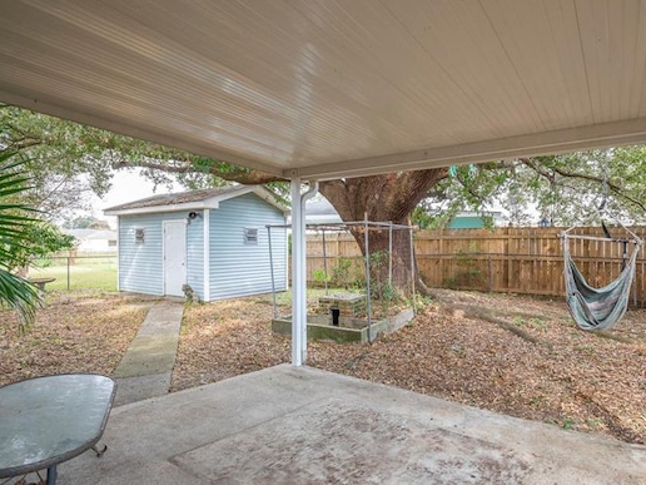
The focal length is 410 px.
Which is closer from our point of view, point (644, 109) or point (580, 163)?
point (644, 109)

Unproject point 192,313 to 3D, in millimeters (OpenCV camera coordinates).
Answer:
(-2492, 1360, 8009)

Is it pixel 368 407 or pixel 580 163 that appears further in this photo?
pixel 580 163

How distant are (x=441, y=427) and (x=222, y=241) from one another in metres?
7.48

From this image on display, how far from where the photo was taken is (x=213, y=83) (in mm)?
2327

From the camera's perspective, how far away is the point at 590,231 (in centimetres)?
788

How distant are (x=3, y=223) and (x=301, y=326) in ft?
10.6

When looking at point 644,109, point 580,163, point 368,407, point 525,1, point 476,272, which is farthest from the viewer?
point 476,272

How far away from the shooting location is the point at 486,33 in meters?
1.74

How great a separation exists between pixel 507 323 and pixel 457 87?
189 inches

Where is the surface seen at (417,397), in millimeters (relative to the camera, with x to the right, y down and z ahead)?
(824, 1346, 3596)

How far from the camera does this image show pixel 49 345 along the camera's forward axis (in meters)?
5.68

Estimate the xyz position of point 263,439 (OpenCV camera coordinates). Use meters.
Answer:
(-0.40, 1.34, 2.86)

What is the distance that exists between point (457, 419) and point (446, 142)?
2219 millimetres

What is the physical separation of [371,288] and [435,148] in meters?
3.80

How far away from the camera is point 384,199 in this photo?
6964mm

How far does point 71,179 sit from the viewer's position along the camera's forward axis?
10.9 m

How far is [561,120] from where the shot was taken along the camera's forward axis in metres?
2.89

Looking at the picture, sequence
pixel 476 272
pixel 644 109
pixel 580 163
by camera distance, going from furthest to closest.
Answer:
1. pixel 476 272
2. pixel 580 163
3. pixel 644 109

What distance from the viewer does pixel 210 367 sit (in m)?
4.82

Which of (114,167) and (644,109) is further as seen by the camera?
(114,167)

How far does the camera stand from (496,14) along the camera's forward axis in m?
1.60

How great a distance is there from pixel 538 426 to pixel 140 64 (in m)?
3.47
